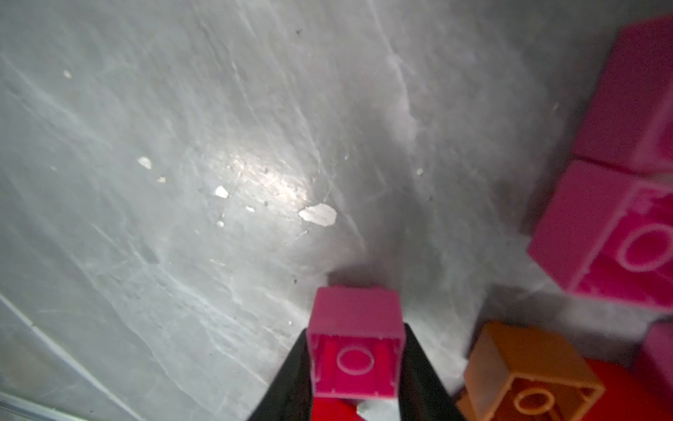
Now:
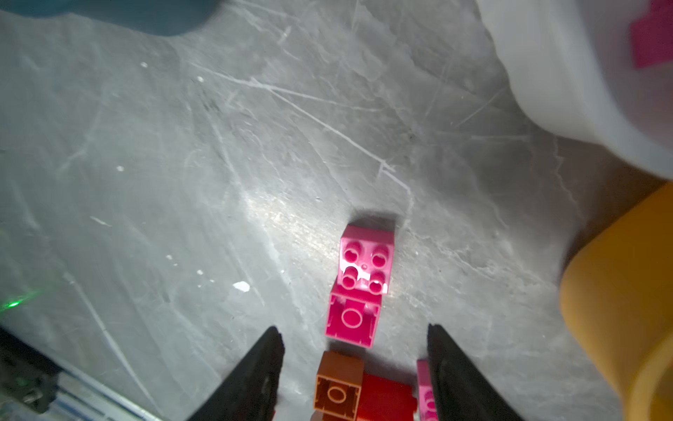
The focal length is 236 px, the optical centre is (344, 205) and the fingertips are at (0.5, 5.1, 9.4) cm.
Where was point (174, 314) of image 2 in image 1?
[169, 286]
